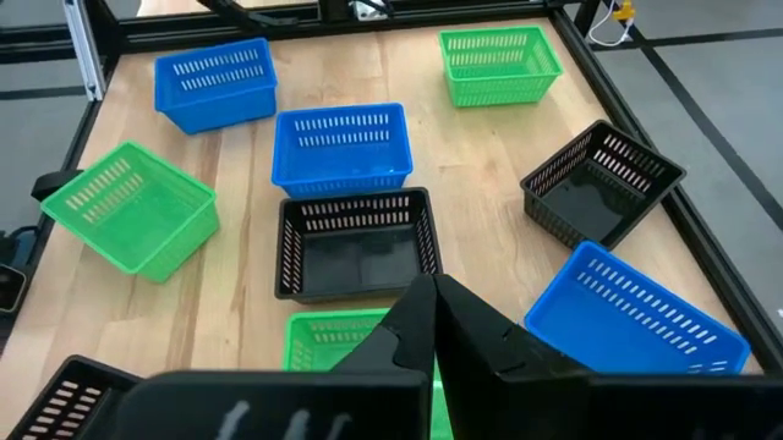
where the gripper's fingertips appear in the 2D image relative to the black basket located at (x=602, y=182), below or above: below
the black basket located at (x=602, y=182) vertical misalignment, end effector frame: 2.6 in down
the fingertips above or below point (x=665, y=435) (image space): above
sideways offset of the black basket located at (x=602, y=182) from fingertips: 9.6 in to the right
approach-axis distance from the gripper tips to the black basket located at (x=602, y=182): 14.2 in
